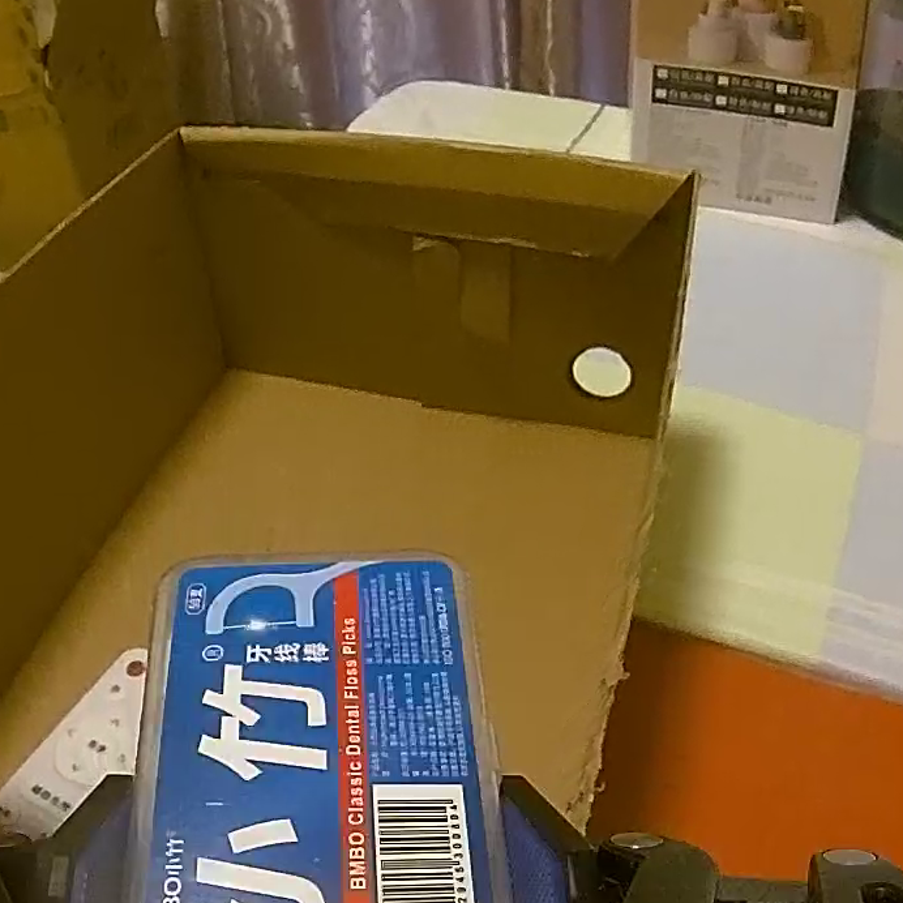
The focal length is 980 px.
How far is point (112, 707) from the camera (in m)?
0.326
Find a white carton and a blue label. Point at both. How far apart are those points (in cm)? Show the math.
White carton: at (748, 50), depth ≈ 44.7 cm
Blue label: at (317, 770), depth ≈ 12.7 cm
Difference in the image plane ≈ 39.1 cm
Depth difference = 44.7 − 12.7 = 32.0 cm
Total distance = √(difference in the image plane² + depth difference²) = √(39.1² + 32.0²) = 50.5 cm
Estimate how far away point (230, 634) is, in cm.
14.4
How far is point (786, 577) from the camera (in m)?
0.347
